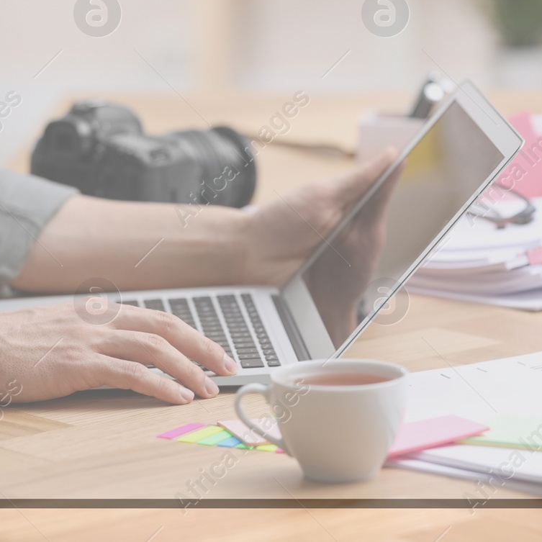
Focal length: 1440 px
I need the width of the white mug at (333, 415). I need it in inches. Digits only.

3.6

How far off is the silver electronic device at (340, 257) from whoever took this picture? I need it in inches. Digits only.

41.7

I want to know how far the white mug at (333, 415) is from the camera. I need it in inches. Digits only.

30.4

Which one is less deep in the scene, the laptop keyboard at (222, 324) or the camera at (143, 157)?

laptop keyboard

